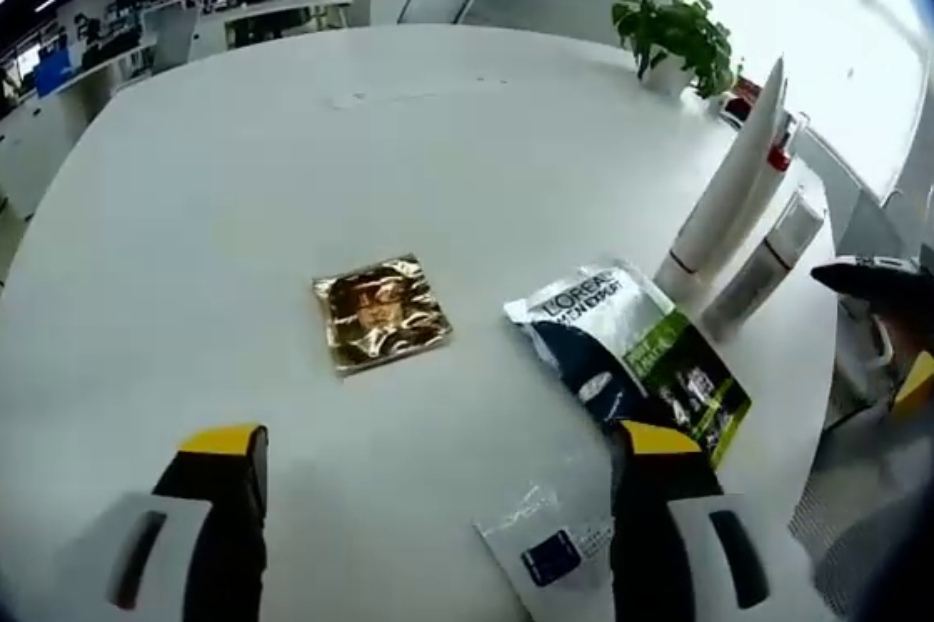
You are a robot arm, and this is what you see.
Q: Any idea how wide the small gold packet at (384, 314) is? Answer in a sentence.
A: To fit around the small gold packet at (384, 314), the fingers should spread 6.2 centimeters.
Q: Is it the potted plant at (681, 47) or the small gold packet at (384, 314) that's farther from the camera? Answer in a sentence.
A: For the potted plant at (681, 47) versus the small gold packet at (384, 314), the deeper object is the potted plant.
